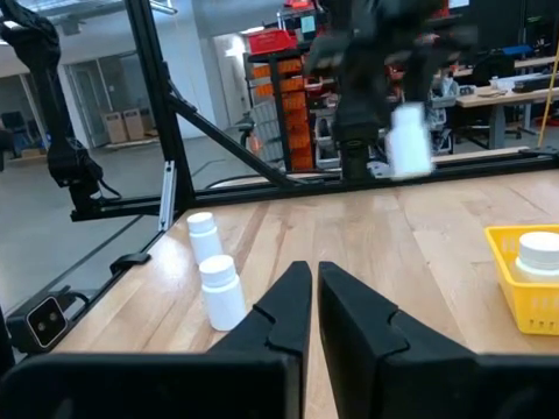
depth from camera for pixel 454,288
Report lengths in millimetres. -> 401 mm
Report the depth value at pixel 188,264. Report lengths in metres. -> 0.560 m
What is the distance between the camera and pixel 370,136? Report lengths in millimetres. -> 705 mm
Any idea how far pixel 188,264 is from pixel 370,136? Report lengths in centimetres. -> 40.2 cm
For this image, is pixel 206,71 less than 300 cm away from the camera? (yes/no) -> no
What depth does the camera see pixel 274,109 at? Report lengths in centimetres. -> 270.2 cm
